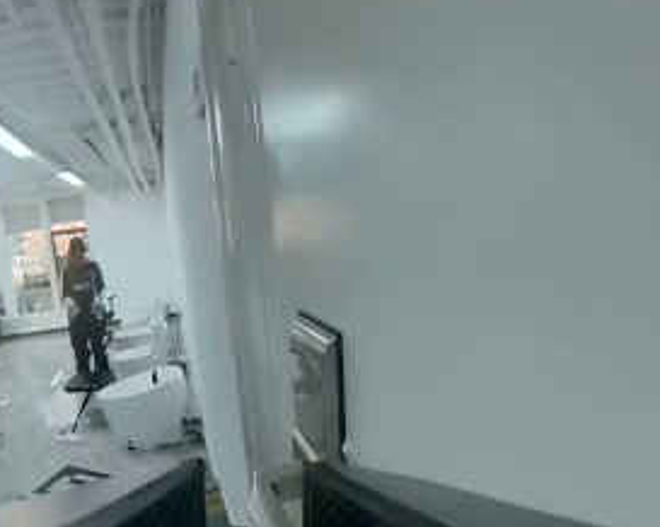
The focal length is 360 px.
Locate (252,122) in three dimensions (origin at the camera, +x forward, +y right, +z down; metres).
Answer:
(0.331, -0.070, -0.135)

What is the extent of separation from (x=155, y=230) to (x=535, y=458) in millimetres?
4305

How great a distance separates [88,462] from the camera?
1957 mm

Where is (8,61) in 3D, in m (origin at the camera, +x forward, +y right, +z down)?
(1.428, -1.745, -1.202)

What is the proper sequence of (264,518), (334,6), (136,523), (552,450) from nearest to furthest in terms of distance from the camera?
(136,523) → (552,450) → (334,6) → (264,518)

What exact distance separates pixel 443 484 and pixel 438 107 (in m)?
0.15

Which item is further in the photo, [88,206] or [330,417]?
[88,206]

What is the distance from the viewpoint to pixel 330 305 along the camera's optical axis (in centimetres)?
23.9

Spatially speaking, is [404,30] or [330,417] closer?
[404,30]

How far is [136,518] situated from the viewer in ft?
0.21

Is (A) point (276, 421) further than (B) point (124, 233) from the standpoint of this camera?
No

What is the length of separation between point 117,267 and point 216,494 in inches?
119.55

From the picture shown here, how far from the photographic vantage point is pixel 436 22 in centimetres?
12.0

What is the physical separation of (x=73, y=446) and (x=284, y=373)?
288.2cm

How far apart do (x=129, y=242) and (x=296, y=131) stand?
417.4 centimetres

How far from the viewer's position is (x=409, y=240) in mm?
158

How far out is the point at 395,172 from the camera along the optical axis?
16.1 cm

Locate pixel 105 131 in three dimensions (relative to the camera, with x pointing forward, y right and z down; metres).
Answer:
(2.526, -1.781, -1.113)

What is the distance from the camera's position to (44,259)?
334.1 cm

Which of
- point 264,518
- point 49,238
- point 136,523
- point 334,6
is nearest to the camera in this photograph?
point 136,523

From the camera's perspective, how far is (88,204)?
3.54 metres

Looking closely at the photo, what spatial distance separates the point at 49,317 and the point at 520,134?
185.26 inches

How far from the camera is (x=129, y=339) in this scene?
3.25m
